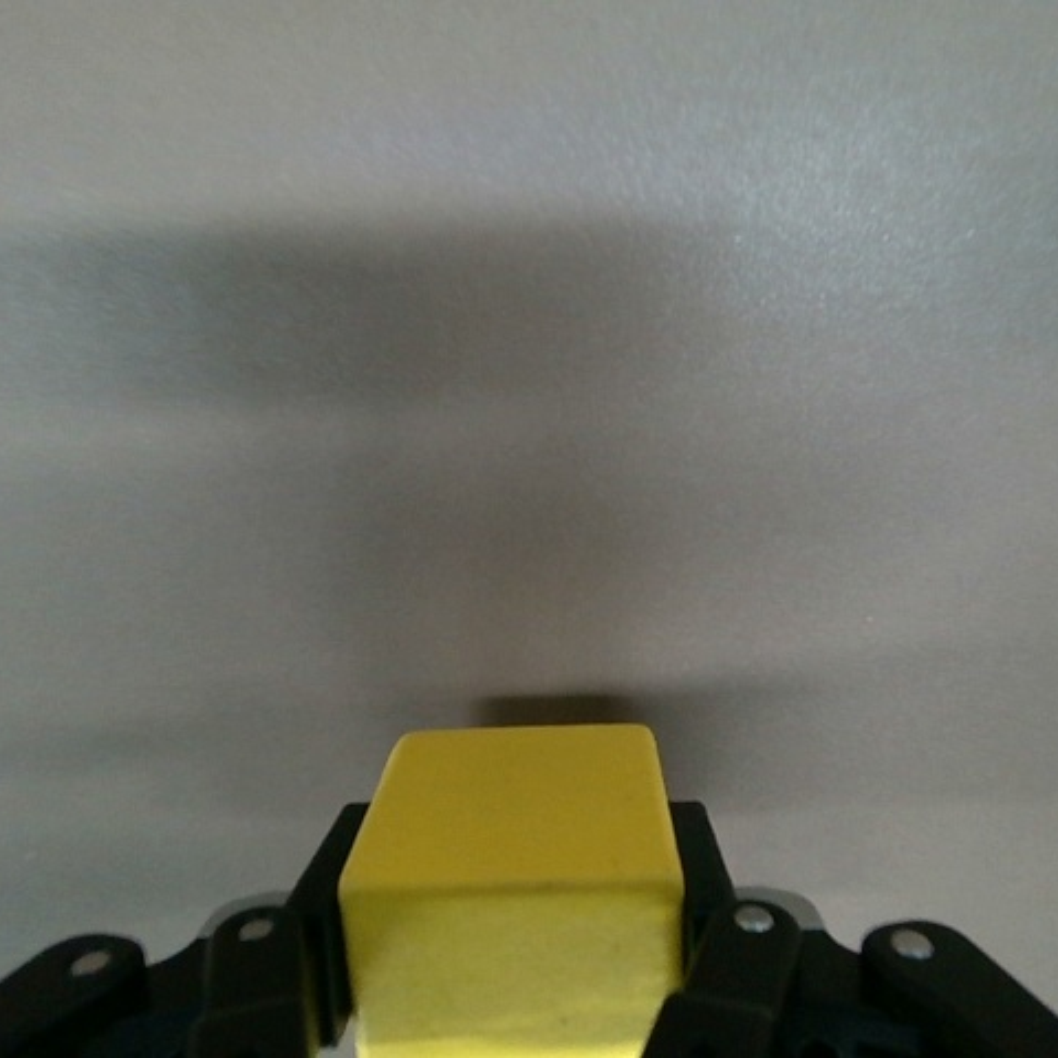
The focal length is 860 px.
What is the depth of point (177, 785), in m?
0.18
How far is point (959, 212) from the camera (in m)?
0.15
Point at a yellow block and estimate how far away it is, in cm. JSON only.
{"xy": [514, 876], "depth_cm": 12.0}
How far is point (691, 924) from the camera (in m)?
0.12
